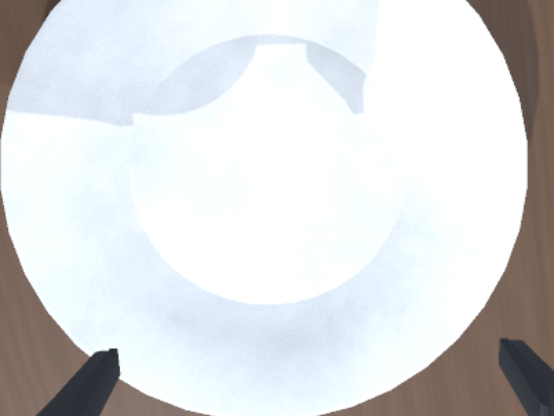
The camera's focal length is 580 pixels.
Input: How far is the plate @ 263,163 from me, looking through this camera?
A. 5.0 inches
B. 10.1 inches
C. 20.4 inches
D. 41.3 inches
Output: B.
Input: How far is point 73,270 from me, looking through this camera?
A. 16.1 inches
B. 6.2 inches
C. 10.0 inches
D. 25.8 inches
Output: C.
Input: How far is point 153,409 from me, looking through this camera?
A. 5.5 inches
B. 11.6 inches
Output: B.
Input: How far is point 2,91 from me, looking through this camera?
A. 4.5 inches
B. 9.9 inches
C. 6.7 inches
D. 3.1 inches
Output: B.
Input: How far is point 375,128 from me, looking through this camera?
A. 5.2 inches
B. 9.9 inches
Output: B.
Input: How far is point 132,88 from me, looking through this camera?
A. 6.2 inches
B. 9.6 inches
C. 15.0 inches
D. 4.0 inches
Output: B.
